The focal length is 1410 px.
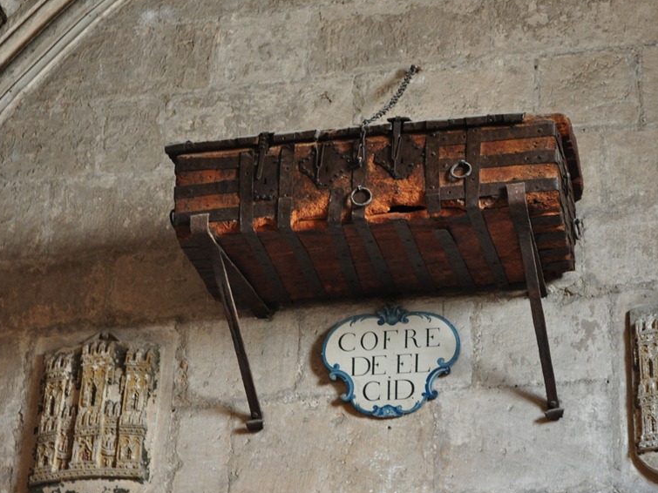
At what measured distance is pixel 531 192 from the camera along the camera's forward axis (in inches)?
138

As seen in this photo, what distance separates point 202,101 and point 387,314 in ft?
3.43

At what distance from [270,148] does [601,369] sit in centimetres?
106

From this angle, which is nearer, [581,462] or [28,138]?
[581,462]

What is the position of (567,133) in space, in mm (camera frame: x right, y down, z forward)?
(624, -295, 3674)

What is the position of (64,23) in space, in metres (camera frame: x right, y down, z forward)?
(-0.90, -0.76, 4.81)

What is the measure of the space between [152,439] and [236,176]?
31.3 inches

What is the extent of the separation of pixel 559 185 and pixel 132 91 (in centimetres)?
169

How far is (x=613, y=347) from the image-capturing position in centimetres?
376

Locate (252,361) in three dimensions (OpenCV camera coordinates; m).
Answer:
(-0.22, 0.33, 4.00)

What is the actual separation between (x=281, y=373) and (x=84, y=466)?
0.60 meters

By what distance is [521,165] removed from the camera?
11.6 feet

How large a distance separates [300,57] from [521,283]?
112 centimetres

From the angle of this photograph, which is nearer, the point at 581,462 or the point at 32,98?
the point at 581,462

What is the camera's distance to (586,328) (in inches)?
150

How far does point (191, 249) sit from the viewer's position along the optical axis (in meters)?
3.73

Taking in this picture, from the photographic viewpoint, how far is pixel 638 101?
13.5 ft

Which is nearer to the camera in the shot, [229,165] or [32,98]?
[229,165]

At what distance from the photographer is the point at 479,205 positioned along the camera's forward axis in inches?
139

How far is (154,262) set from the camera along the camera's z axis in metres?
4.27

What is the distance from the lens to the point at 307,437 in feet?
12.6
